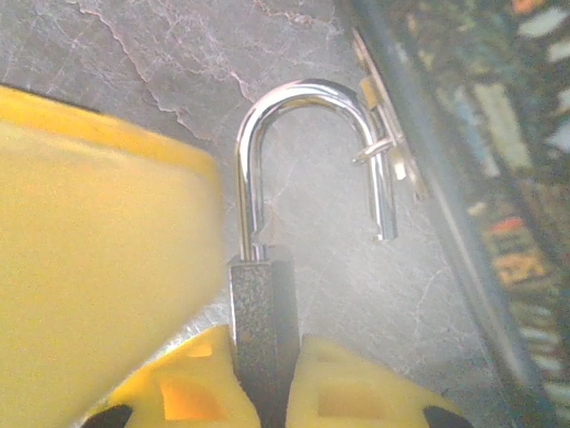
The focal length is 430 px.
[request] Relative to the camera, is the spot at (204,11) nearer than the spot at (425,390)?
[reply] Nope
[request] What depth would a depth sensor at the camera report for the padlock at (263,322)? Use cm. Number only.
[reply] 7.9
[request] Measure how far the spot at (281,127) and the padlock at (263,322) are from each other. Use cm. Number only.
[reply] 6.2
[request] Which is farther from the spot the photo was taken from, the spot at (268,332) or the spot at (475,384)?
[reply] spot at (475,384)
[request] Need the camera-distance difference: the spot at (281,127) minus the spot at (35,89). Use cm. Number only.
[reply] -2.5
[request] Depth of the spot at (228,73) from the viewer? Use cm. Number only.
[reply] 12.7
